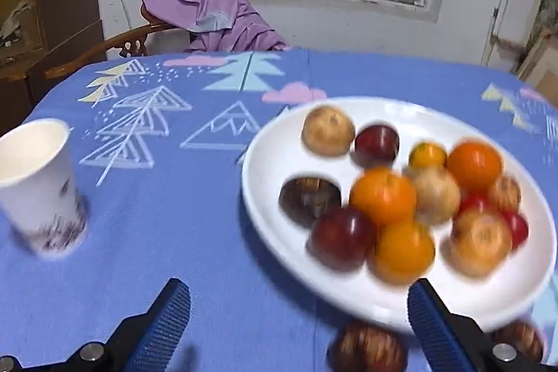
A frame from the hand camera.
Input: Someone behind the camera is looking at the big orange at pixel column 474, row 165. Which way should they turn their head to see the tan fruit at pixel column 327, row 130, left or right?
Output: left
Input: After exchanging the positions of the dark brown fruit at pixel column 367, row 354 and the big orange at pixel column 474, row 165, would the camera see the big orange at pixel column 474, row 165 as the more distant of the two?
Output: no
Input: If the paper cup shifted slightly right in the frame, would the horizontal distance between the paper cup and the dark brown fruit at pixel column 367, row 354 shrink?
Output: yes
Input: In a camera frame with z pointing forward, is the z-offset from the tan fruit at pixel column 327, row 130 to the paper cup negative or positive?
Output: negative
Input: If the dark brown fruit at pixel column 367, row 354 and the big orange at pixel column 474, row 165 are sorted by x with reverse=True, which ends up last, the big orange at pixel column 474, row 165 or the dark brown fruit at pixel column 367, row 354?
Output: the dark brown fruit
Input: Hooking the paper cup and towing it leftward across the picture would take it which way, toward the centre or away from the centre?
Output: away from the centre
